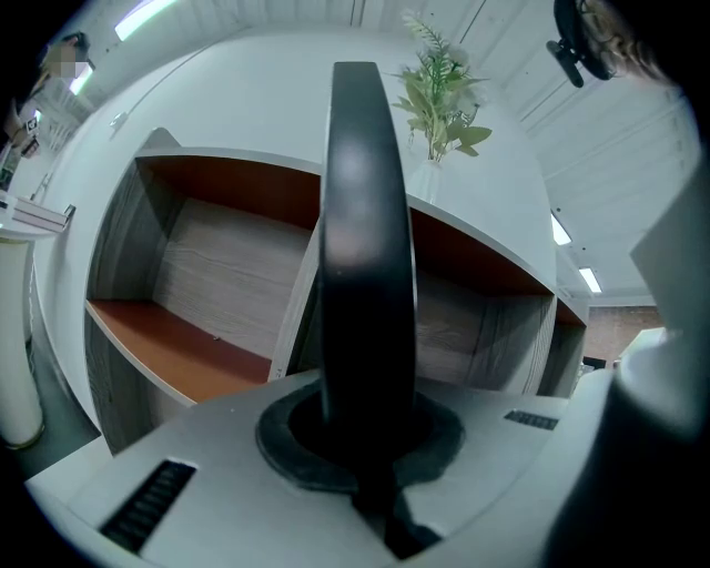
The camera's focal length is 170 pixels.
[request] Is pixel 499,373 less than 100 mm away from where the picture was taken? Return JSON.
[reply] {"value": false}
[request] Distance of pixel 227,363 relative to pixel 445,145 in millimeters? No need to be exact. Return JSON.
[reply] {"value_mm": 418}
[request] Can you tell how much farther the camera is from pixel 492,233 than from pixel 239,365 in millimeters? No need to be exact. Return JSON.
[reply] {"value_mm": 122}
[request] Distance between pixel 260,262 and pixel 445,328 please
Give it in millimeters. No need to be exact. Return JSON.
[reply] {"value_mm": 317}
[request] Distance from pixel 239,365 to pixel 492,233 in millimeters? No need to be exact. Return JSON.
[reply] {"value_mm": 499}
[request] Would you say pixel 227,363 sits under 91 mm away from the camera? Return JSON.
[reply] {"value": false}
